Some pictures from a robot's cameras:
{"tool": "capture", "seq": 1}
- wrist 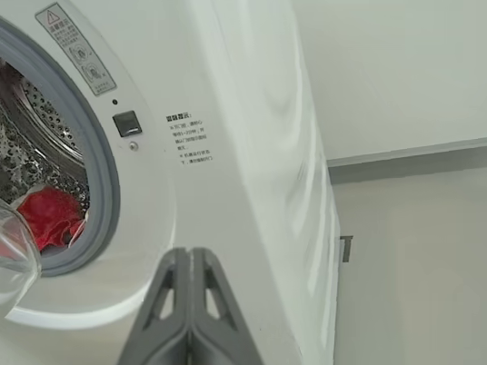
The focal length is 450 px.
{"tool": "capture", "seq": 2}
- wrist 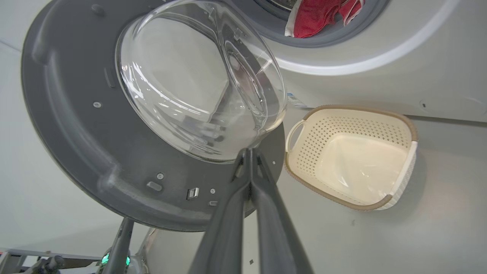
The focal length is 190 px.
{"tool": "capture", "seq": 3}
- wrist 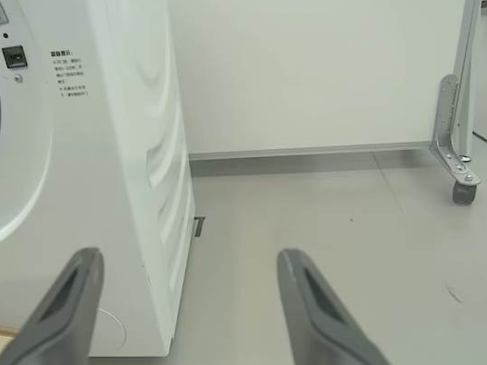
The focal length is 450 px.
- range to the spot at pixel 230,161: 1326mm
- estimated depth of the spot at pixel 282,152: 1160mm
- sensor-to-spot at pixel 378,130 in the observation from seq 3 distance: 1151mm
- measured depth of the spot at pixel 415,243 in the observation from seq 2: 396mm
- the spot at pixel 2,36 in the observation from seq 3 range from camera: 450mm
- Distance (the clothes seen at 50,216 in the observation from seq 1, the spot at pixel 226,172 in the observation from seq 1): 330mm
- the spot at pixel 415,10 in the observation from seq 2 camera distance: 274mm
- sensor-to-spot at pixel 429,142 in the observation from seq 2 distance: 446mm
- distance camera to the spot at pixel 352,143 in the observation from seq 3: 1163mm
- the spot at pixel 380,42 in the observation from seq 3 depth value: 1058mm
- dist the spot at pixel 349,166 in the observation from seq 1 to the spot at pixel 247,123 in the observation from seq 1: 783mm
